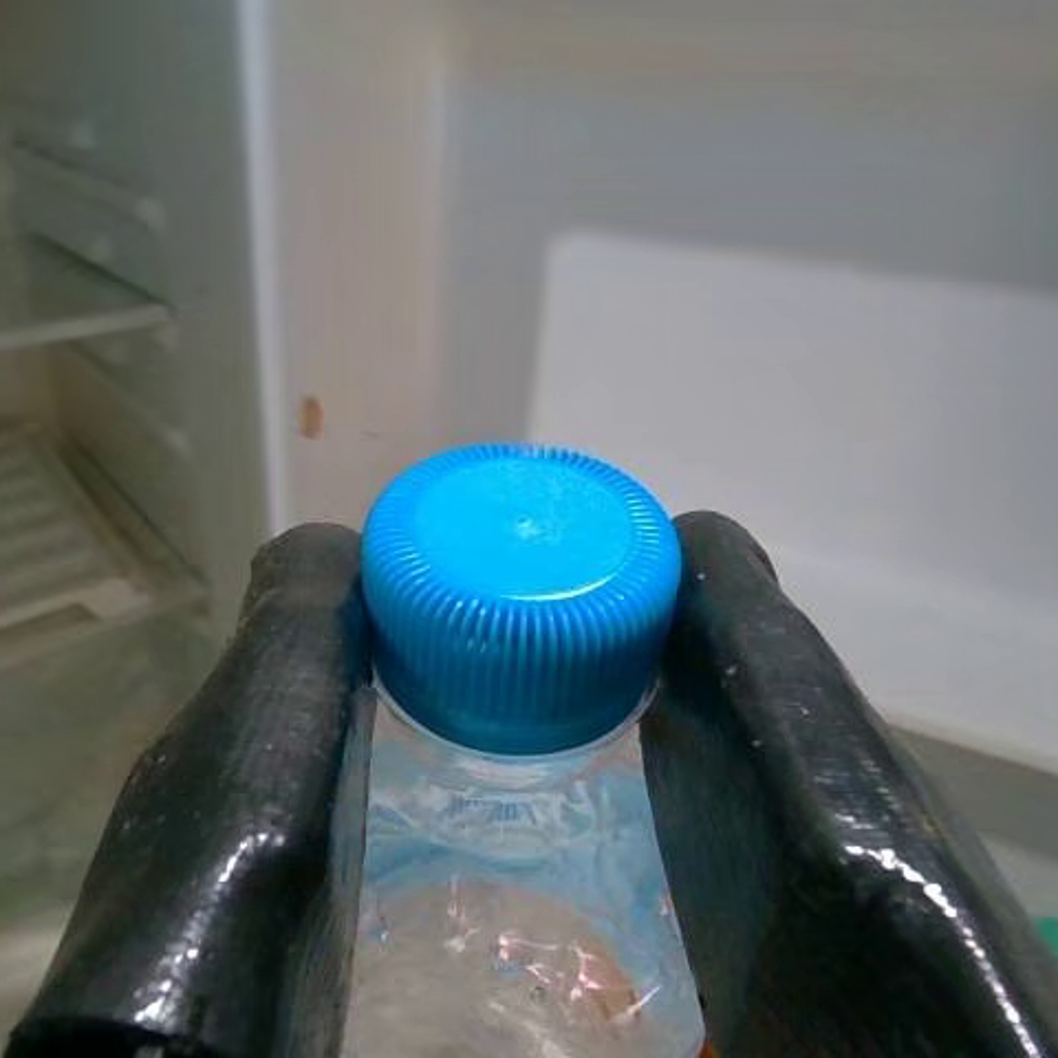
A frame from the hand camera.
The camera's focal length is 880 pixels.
the blue cap at pixel (521, 563) measured width: 2.8cm
